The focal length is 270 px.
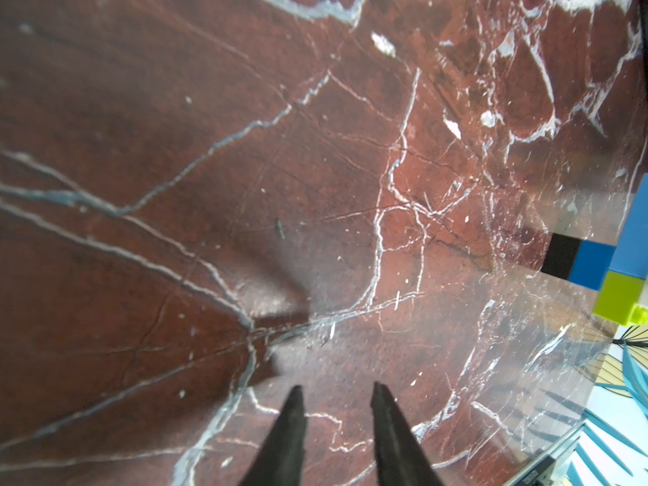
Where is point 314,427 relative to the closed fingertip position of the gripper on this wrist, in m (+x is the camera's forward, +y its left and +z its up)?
(0.027, 0.009, -0.028)

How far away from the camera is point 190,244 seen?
3.09 inches

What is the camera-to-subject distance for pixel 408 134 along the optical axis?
0.108 m

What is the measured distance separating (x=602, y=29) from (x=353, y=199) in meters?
0.222

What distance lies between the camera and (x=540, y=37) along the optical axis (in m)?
0.138

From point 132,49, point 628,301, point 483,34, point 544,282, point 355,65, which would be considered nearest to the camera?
point 132,49

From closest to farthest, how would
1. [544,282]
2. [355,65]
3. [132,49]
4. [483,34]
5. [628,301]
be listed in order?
[132,49]
[355,65]
[483,34]
[628,301]
[544,282]

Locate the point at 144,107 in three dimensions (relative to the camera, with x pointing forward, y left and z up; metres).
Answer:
(0.066, 0.042, 0.030)

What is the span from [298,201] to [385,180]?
0.039 metres

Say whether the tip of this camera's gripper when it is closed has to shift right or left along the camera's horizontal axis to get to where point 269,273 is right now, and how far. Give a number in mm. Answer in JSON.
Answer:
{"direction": "left", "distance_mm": 23}

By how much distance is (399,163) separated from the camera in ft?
0.360

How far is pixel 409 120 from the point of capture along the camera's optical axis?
0.107 m

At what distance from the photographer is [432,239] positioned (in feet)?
0.436

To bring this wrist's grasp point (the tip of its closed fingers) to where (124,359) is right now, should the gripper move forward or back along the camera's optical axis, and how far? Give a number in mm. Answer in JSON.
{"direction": "back", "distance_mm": 18}

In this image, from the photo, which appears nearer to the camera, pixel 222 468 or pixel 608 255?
pixel 222 468

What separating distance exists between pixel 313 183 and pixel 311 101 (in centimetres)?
2.4

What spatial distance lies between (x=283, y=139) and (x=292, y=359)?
75 mm

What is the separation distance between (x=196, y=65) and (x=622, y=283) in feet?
0.859

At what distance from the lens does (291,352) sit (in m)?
0.106

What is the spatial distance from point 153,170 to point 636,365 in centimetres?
81.7

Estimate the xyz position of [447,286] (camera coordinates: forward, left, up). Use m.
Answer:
(0.151, -0.071, -0.023)

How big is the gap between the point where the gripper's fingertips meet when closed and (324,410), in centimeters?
3.5

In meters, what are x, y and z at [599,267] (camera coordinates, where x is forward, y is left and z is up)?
(0.185, -0.199, -0.017)

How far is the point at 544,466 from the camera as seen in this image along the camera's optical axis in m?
0.397

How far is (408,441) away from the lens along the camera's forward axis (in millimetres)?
67

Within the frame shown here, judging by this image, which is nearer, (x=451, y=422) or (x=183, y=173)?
(x=183, y=173)

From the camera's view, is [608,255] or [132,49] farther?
[608,255]
